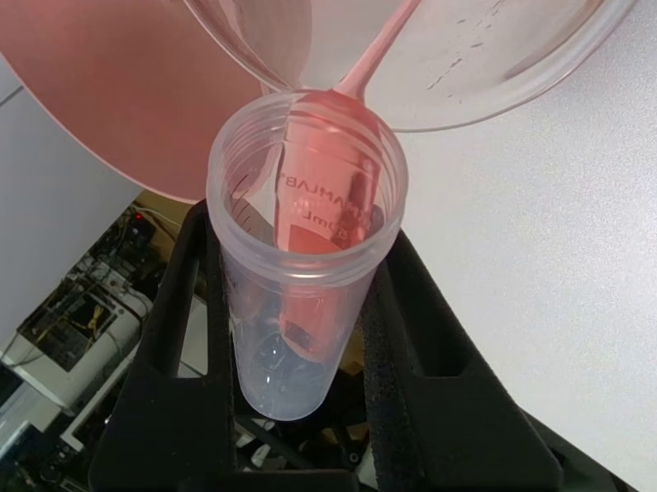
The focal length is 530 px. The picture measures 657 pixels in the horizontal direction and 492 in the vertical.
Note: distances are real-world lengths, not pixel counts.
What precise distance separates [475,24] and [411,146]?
2.69 inches

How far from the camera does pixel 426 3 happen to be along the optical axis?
0.651 ft

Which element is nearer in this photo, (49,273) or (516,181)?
(516,181)

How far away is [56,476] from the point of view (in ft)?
7.44

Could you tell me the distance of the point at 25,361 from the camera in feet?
7.45

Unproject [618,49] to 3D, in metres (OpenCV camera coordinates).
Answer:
(0.090, -0.062, 0.180)

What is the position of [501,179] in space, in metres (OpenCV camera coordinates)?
(0.073, -0.029, 0.243)

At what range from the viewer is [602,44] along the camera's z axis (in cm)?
18.1

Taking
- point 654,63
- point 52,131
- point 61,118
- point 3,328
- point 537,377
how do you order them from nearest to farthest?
point 654,63, point 61,118, point 537,377, point 52,131, point 3,328

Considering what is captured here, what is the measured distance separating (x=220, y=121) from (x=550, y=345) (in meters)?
0.22

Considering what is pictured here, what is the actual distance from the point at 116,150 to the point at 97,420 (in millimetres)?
2407

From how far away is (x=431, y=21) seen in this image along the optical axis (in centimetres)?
20.2

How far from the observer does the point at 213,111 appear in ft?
0.80

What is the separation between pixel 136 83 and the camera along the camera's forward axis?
24.7 cm

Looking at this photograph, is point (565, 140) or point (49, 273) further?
point (49, 273)

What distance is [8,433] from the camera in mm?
2330

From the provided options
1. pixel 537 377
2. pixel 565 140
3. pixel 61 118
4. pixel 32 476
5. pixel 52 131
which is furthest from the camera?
pixel 32 476

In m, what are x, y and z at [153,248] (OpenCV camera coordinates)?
(-0.870, 0.015, 2.553)

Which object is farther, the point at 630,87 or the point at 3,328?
the point at 3,328

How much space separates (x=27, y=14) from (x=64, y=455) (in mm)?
2564

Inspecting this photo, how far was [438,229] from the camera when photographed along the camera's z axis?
0.948 ft

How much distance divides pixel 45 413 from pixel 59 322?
43.9cm

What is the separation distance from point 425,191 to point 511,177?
0.147 feet
